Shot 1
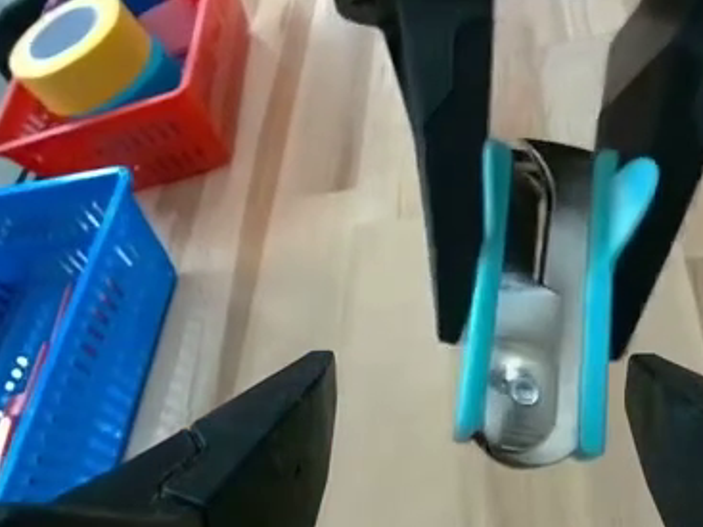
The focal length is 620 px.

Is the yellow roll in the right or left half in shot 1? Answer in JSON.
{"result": "left"}
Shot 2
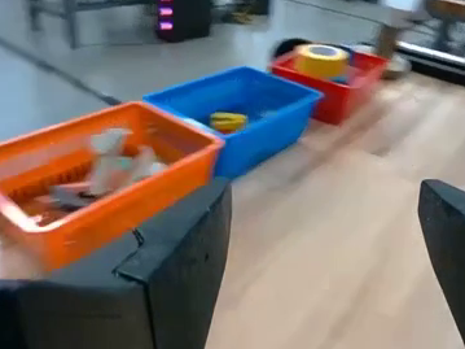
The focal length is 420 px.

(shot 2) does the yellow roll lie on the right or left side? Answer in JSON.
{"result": "right"}
